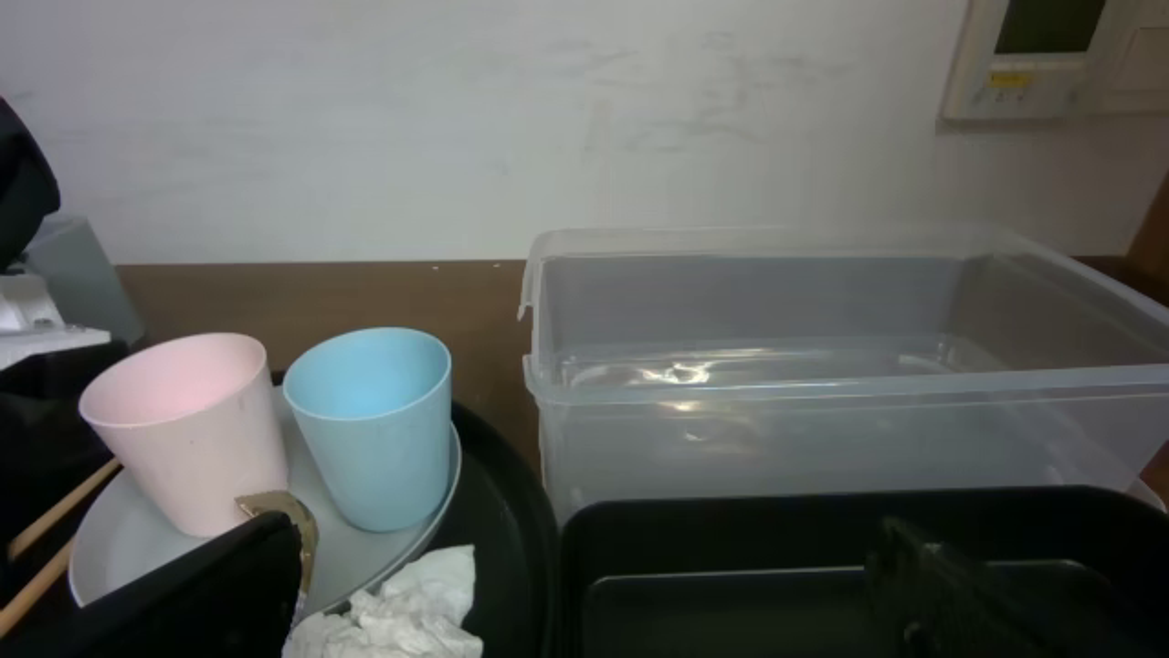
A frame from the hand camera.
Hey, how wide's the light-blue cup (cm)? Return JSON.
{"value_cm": 6.6}
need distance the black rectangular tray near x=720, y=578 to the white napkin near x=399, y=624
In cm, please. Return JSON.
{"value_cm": 14.9}
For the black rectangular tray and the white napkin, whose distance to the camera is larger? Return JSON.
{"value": "black rectangular tray"}
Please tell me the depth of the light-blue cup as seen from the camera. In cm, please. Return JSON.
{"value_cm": 31.9}
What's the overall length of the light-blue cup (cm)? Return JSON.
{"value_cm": 10.2}
